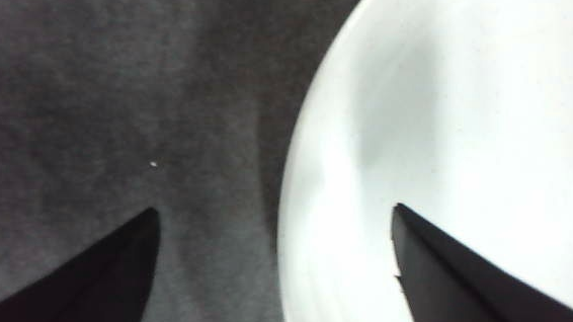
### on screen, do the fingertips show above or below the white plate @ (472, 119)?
below

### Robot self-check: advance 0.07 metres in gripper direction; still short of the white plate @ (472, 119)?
no

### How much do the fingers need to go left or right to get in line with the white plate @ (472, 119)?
right by 0.060 metres

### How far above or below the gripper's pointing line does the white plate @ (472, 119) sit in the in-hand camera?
up by 0.017 metres

